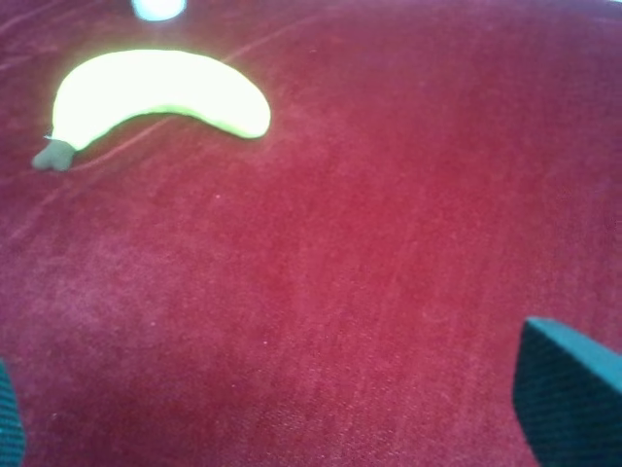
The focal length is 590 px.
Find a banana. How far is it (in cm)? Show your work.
Position in the image: (156, 95)
Edge pixels: (52, 117), (252, 83)
Apparent span = √((252 - 52)² + (117 - 83)²) = 203 px
Actual span ≈ 16.0 cm
Depth = focal length × actual span / apparent span = 590 × 16.0 / 203 = 46.5 cm
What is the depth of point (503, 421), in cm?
34.8
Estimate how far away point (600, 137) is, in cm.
46.3
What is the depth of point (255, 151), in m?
0.47
